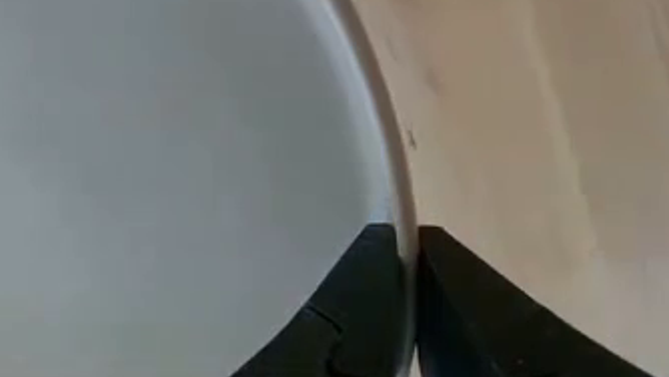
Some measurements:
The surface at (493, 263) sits 33.0 centimetres from the camera.
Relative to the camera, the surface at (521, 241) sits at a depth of 31.9 centimetres.
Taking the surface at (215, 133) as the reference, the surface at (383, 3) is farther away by 20.9 centimetres.
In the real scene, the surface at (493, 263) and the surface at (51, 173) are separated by 24.2 centimetres, point to point.
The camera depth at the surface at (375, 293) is 7.9 centimetres.
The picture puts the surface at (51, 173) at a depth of 13.7 centimetres.
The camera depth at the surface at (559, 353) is 6.5 centimetres.
